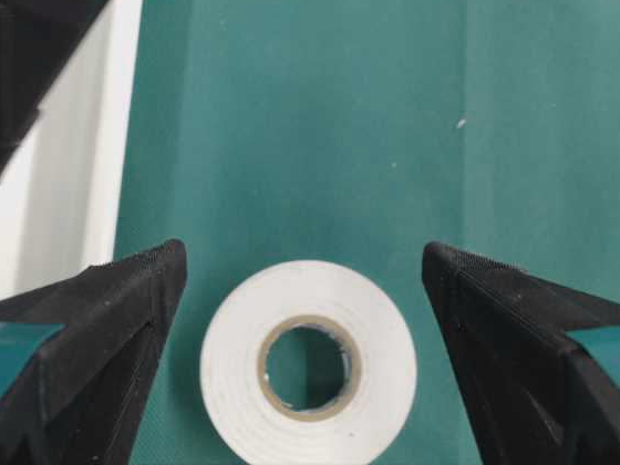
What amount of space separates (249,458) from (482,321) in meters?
0.131

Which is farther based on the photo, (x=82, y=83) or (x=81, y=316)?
(x=82, y=83)

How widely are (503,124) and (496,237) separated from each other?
0.158 ft

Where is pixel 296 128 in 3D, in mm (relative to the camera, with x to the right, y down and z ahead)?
(-6, -41, 280)

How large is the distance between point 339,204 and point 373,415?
8.2 centimetres

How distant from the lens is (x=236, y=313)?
0.240 meters

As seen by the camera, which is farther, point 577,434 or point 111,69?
point 111,69

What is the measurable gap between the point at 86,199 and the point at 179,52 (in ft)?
0.278

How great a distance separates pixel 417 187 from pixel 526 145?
5.0 centimetres

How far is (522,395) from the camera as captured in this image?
13.1 cm

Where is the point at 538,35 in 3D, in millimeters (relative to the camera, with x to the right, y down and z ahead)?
(98, -84, 303)

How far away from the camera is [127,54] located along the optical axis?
9.25 inches

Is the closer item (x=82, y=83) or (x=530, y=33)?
(x=82, y=83)

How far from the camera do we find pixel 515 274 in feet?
0.434

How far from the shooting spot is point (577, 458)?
0.299 feet

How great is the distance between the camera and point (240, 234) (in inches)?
10.56

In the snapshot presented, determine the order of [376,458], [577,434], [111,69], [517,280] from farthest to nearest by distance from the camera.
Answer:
1. [376,458]
2. [111,69]
3. [517,280]
4. [577,434]

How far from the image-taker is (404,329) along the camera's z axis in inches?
9.77

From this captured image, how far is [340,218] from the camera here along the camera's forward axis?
0.275 meters

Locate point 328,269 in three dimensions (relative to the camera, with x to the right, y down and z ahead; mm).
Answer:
(6, 13, 248)

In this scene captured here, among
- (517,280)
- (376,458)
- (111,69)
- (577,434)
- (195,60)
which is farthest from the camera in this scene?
(195,60)

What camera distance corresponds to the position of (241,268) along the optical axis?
26.5cm

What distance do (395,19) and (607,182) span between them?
0.110 meters
